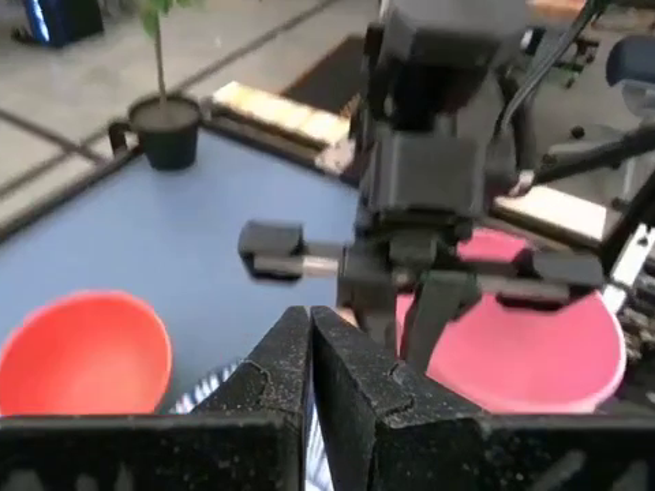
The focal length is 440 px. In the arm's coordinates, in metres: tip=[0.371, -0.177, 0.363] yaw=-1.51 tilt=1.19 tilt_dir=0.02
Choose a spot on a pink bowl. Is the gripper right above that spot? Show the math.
Pink bowl: at (538, 340)
Going straight down, the gripper lands: below the image
Error right in the image ≈ 0.201 m
Error up in the image ≈ 0.122 m
Image right, in the arm's axes = (cos(yaw), sin(yaw)) = (cos(-1.51), sin(-1.51)) = (0.061, -0.998)
Image up, in the arm's axes = (-sin(yaw), cos(yaw)) = (0.998, 0.061)
Move = error right × image right + error up × image up = 0.201 × (0.061, -0.998) + 0.122 × (0.998, 0.061) = (0.134, -0.193) m
Goal = tip + move = (0.371, -0.177) + (0.134, -0.193) = (0.505, -0.370) m
Length of the move = √(0.134² + (-0.193)²) = 0.235 m
Lined up (within 0.02 m)? 0.235 ≥ 0.02, so no
